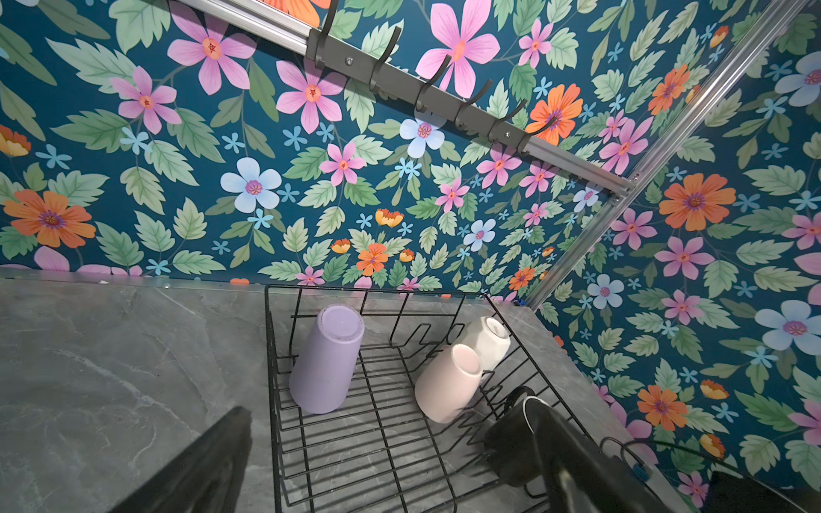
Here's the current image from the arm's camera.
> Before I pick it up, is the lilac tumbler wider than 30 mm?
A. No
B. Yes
B
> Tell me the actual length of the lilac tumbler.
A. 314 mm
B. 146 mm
B
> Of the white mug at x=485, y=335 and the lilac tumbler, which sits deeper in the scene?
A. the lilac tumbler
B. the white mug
B
